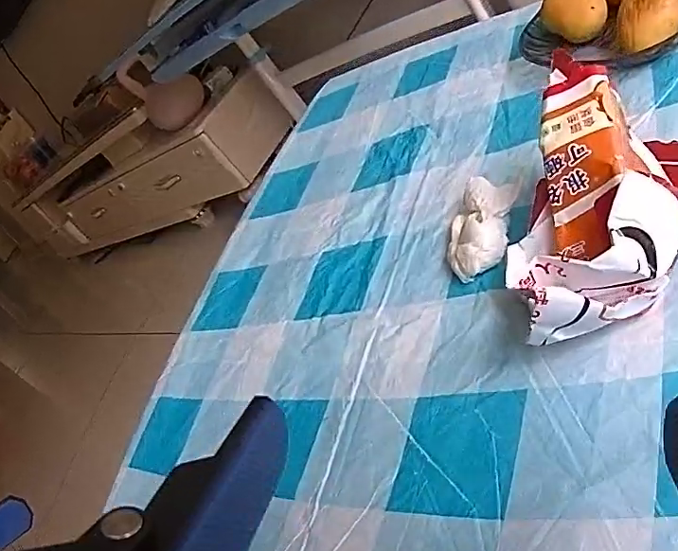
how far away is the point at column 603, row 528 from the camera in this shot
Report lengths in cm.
Approximately 16.2 cm.
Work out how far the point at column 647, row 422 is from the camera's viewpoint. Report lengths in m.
Approximately 0.175 m.
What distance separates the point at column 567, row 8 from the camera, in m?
Approximately 0.349 m.
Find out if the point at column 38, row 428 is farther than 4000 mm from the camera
No.
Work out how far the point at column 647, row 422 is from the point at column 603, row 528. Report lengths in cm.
Approximately 4.1 cm.
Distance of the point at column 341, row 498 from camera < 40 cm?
Yes.
